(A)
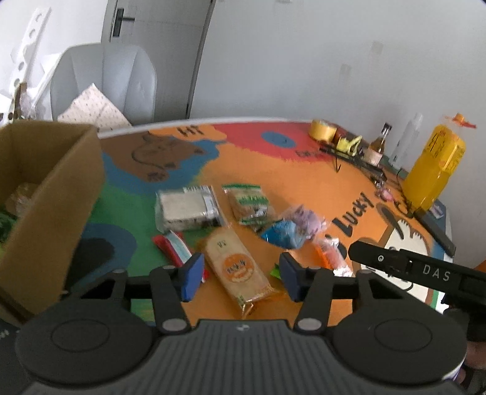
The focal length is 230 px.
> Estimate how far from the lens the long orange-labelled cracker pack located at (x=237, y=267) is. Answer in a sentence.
The distance from the camera to the long orange-labelled cracker pack located at (x=237, y=267) is 20.8 centimeters.
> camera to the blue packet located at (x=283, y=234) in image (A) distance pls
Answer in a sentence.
By my estimate, the blue packet located at (x=283, y=234) in image (A) is 26.3 centimeters from the camera.
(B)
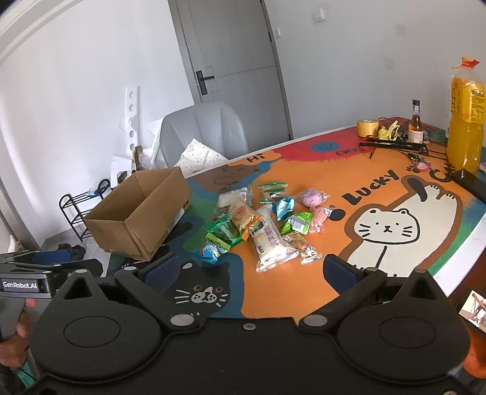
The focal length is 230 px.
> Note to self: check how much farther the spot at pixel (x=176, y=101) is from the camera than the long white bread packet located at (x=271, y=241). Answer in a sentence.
The offset in depth of the spot at pixel (x=176, y=101) relative to the long white bread packet located at (x=271, y=241) is 147.0 centimeters.
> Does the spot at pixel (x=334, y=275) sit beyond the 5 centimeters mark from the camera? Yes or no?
yes
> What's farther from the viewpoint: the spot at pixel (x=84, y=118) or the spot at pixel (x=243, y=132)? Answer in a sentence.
In terms of distance to the camera, between the spot at pixel (x=84, y=118) and the spot at pixel (x=243, y=132) the larger belongs to the spot at pixel (x=84, y=118).
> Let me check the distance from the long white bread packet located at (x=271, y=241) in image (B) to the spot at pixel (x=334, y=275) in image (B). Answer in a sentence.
From the long white bread packet located at (x=271, y=241) in image (B) to the spot at pixel (x=334, y=275) in image (B) it is 21.6 centimeters.
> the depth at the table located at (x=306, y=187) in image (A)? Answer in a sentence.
The camera's distance to the table located at (x=306, y=187) in image (A) comes out to 40.7 centimeters.
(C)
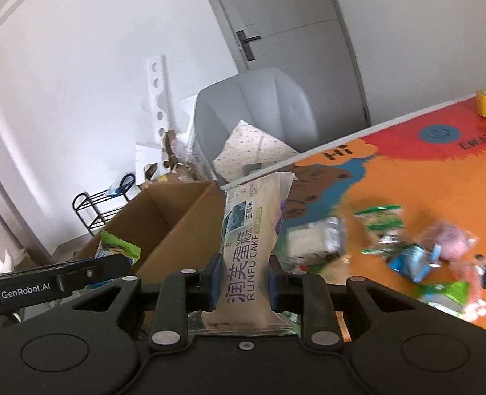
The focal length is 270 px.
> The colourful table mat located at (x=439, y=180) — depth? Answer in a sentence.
Measured from the camera, the colourful table mat located at (x=439, y=180) is 32.3 centimeters away.
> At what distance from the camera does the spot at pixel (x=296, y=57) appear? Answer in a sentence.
From the viewpoint of this photo, the spot at pixel (x=296, y=57) is 170.3 centimeters away.
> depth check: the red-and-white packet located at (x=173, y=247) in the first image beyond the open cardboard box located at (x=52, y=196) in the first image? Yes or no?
yes
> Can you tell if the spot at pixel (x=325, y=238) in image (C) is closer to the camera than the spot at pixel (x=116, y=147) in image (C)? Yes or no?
yes
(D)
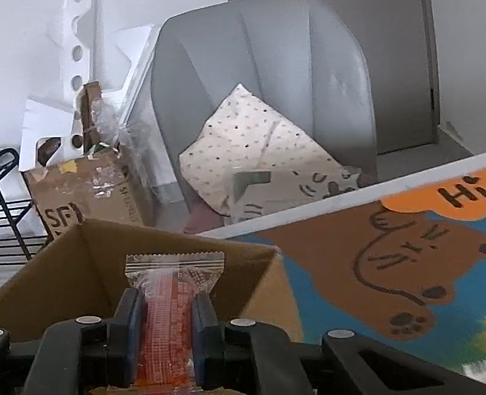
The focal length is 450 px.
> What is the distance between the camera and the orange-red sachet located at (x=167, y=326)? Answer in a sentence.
The depth of the orange-red sachet located at (x=167, y=326) is 12.3 centimeters.
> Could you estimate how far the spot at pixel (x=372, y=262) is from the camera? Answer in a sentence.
The camera is separated from the spot at pixel (x=372, y=262) by 37.0 centimeters.
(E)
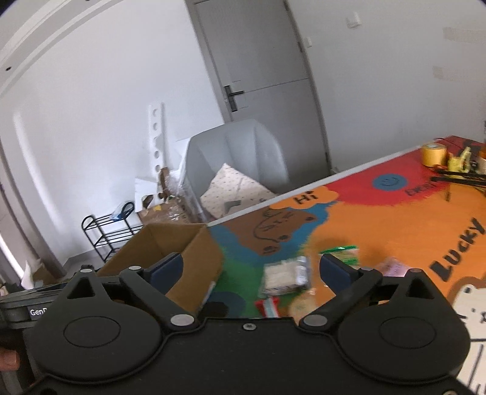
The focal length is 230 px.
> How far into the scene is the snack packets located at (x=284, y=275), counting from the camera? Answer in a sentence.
Seen from the camera, the snack packets located at (x=284, y=275) lie at a depth of 31.1 centimeters.
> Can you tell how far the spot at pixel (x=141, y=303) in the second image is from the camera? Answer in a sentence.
The estimated depth of the spot at pixel (x=141, y=303) in the second image from the camera is 6.2 centimeters.
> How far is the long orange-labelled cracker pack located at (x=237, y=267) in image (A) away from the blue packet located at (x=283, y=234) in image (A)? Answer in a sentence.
The direct distance between the long orange-labelled cracker pack located at (x=237, y=267) in image (A) and the blue packet located at (x=283, y=234) in image (A) works out to 7.9 centimeters.
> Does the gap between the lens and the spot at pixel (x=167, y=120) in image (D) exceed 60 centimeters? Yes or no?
yes
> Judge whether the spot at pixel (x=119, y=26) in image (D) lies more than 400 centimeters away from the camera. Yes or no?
no
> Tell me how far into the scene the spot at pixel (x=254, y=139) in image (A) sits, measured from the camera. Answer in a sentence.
In camera coordinates, the spot at pixel (x=254, y=139) in image (A) has a depth of 51.6 centimeters.
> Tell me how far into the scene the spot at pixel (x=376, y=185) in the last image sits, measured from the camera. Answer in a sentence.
The spot at pixel (x=376, y=185) in the last image has a depth from the camera of 48.2 centimeters.
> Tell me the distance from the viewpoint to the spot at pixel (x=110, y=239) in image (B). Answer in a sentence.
The distance between the lens and the spot at pixel (x=110, y=239) in image (B) is 37.7 centimeters.
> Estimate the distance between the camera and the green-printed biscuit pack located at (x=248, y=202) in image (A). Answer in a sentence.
The green-printed biscuit pack located at (x=248, y=202) in image (A) has a depth from the camera of 29.3 centimeters.
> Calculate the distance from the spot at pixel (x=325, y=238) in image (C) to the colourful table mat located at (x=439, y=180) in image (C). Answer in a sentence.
Going straight from the spot at pixel (x=325, y=238) in image (C) to the colourful table mat located at (x=439, y=180) in image (C) covers 20.9 centimeters.
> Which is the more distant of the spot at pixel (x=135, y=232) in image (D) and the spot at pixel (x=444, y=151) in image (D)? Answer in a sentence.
Looking at the spot at pixel (x=135, y=232) in image (D) and the spot at pixel (x=444, y=151) in image (D), the one further back is the spot at pixel (x=444, y=151) in image (D).
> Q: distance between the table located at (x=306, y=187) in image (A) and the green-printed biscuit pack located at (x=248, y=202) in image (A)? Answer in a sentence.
A straight line from the table located at (x=306, y=187) in image (A) to the green-printed biscuit pack located at (x=248, y=202) in image (A) would be 15.9 centimeters long.
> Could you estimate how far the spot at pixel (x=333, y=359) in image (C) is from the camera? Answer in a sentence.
The camera's distance to the spot at pixel (x=333, y=359) in image (C) comes out to 4.9 centimeters.
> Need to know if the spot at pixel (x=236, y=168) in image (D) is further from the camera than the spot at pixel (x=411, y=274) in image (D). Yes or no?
yes
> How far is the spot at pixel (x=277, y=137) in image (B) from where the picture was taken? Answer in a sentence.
Relative to the camera, the spot at pixel (x=277, y=137) in image (B) sits at a depth of 223.3 centimeters.
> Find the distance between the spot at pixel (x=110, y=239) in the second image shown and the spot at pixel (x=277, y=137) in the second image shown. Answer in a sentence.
The segment joining the spot at pixel (x=110, y=239) in the second image shown and the spot at pixel (x=277, y=137) in the second image shown has a length of 206.6 centimeters.
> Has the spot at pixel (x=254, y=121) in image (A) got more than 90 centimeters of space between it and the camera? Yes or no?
no
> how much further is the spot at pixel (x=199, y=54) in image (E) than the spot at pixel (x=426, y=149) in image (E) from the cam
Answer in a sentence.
From the viewpoint, the spot at pixel (x=199, y=54) in image (E) is farther than the spot at pixel (x=426, y=149) in image (E) by approximately 108.8 centimeters.
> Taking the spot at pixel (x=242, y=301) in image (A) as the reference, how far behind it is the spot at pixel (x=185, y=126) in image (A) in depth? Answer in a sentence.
The distance from the camera to the spot at pixel (x=185, y=126) in image (A) exceeds that to the spot at pixel (x=242, y=301) in image (A) by 30.2 centimeters.
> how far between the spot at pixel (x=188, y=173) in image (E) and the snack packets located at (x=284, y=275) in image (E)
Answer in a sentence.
Measured in 3D, the distance from the spot at pixel (x=188, y=173) in image (E) to the snack packets located at (x=284, y=275) in image (E) is 82.0 centimeters.
